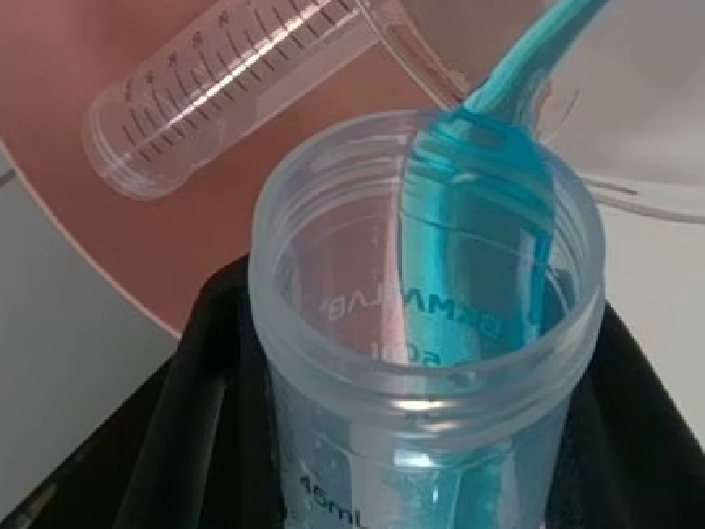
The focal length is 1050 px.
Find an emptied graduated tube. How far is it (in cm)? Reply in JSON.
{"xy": [279, 34], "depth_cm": 22.7}
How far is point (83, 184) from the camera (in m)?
0.280
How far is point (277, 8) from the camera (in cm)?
22.4
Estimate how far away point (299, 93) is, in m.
0.242
